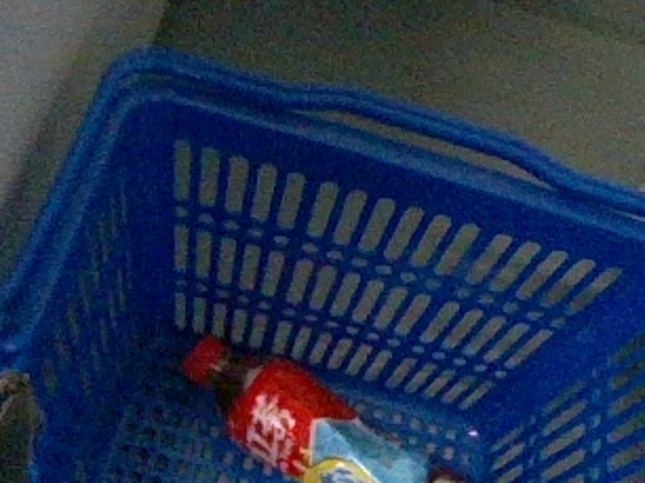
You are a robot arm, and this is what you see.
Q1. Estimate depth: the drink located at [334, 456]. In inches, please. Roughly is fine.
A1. 21 in

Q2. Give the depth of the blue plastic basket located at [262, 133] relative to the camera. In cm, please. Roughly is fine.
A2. 42 cm

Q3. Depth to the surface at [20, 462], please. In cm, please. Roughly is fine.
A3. 10 cm

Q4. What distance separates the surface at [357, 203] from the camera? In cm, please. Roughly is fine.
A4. 47 cm

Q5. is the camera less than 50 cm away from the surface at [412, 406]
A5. Nope

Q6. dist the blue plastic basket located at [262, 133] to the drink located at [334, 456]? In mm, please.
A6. 234 mm

